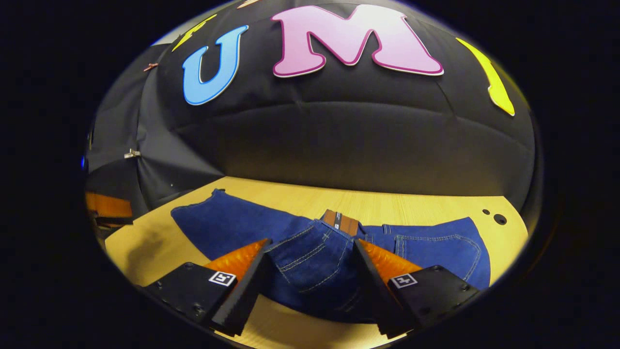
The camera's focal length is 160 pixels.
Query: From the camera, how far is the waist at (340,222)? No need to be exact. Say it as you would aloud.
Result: twenty-four centimetres
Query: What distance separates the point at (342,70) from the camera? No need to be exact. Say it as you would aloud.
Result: twenty-four centimetres
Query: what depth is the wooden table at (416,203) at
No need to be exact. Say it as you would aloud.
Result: thirty-two centimetres
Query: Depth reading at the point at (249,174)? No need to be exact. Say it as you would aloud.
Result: fifty-two centimetres
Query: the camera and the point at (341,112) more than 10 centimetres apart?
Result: yes
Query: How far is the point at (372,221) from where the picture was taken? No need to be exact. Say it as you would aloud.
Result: thirty centimetres
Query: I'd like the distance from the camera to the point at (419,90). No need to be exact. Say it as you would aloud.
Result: twenty centimetres
